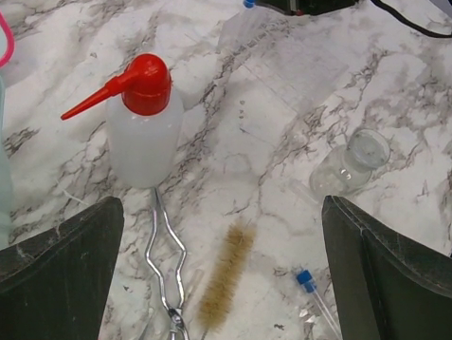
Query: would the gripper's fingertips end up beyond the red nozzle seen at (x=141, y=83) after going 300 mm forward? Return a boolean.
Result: true
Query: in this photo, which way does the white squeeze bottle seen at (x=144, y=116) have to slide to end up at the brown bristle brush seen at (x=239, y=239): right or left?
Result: right
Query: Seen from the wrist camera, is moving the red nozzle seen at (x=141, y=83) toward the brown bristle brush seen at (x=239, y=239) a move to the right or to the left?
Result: right
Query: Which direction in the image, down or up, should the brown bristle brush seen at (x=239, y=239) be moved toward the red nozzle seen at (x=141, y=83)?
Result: up
